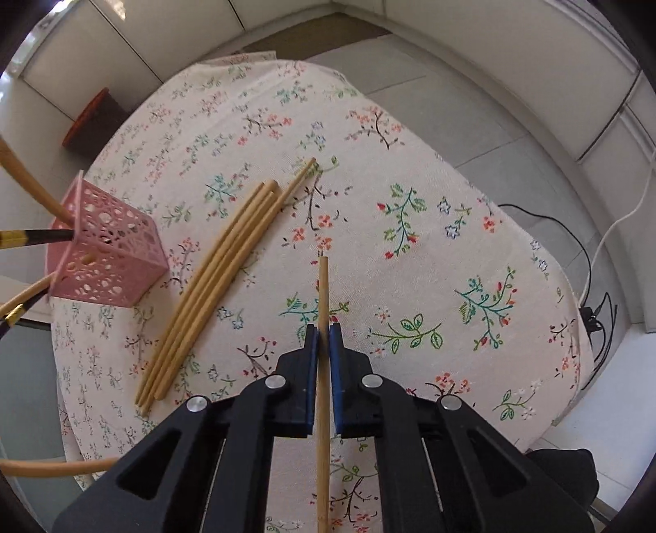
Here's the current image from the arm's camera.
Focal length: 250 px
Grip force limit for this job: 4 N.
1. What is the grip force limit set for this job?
4 N
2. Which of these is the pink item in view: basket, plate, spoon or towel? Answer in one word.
Basket
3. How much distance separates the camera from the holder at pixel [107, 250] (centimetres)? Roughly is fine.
Approximately 13 centimeters.
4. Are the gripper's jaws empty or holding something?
Holding a wooden stick
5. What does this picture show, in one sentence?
A black gripper holds a thin wooden stick over a cloth-covered round table with a bundle of similar sticks and a pink holder on it.
